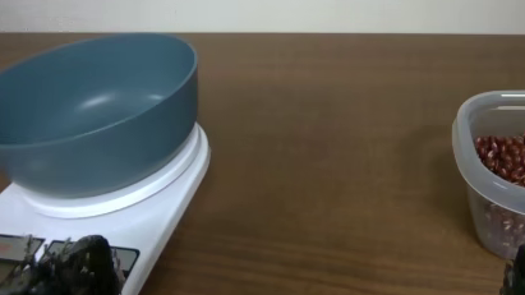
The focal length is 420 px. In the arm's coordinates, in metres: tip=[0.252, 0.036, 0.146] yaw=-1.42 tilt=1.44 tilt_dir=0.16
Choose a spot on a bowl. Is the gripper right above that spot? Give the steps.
Bowl: pixel (79, 118)
Where the gripper would land: below the picture
Offset right in the picture ≈ -0.221 m
Offset up in the picture ≈ 0.244 m
Picture right, in the arm's axes = (cos(yaw), sin(yaw)) = (cos(-1.42), sin(-1.42)) = (0.150, -0.989)
Picture up, in the arm's axes = (-sin(yaw), cos(yaw)) = (0.989, 0.150)
Move = offset right × picture right + offset up × picture up = -0.221 × (0.150, -0.989) + 0.244 × (0.989, 0.150) = (0.208, 0.255) m
Goal = tip + move = (0.252, 0.036) + (0.208, 0.255) = (0.460, 0.291) m
Length of the move = √(0.208² + 0.255²) = 0.329 m
Lined up (within 0.02 m)? 0.329 ≥ 0.02, so no
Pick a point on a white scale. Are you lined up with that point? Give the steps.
White scale: pixel (133, 213)
Where the gripper would land: below the picture
Offset right in the picture ≈ -0.142 m
Offset up in the picture ≈ 0.149 m
Picture right, in the arm's axes = (cos(yaw), sin(yaw)) = (cos(-1.42), sin(-1.42)) = (0.150, -0.989)
Picture up, in the arm's axes = (-sin(yaw), cos(yaw)) = (0.989, 0.150)
Move = offset right × picture right + offset up × picture up = -0.142 × (0.150, -0.989) + 0.149 × (0.989, 0.150) = (0.126, 0.163) m
Goal = tip + move = (0.252, 0.036) + (0.126, 0.163) = (0.378, 0.199) m
Length of the move = √(0.126² + 0.163²) = 0.206 m
Lined up (within 0.02 m)? 0.206 ≥ 0.02, so no
